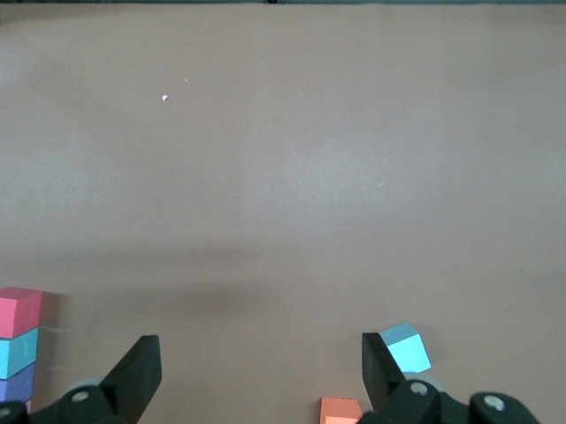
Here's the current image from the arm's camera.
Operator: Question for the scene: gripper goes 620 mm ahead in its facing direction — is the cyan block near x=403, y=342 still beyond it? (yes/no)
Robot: no
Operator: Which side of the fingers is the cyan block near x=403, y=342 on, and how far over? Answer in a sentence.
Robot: It's 202 mm to the right.
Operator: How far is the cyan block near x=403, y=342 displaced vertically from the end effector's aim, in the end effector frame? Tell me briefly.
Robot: 187 mm down relative to the gripper axis.
